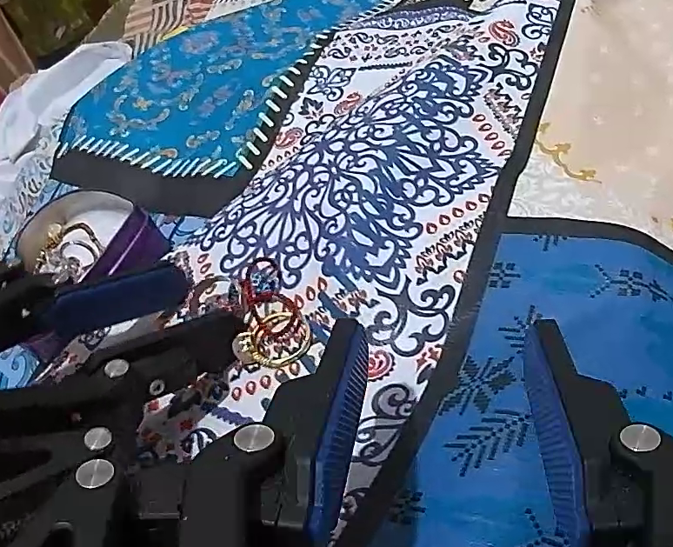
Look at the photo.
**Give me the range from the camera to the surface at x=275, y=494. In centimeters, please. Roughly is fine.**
8 centimeters

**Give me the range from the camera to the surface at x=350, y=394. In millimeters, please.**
103 millimeters

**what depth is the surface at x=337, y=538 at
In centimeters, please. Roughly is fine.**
11 centimeters

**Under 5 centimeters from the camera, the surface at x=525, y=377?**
nope

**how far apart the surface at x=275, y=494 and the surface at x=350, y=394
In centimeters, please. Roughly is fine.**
3 centimeters

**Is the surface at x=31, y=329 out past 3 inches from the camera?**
yep

